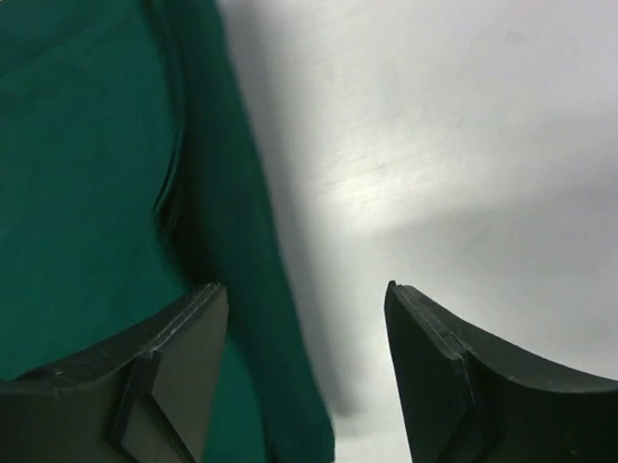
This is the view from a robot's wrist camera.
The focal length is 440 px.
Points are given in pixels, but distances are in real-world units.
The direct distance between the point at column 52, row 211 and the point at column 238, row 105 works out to 15 cm.
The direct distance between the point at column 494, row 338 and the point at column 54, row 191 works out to 29 cm.
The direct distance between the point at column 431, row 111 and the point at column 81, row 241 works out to 23 cm.
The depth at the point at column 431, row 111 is 24 cm.
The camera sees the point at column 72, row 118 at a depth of 27 cm.
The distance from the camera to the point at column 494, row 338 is 9 cm.
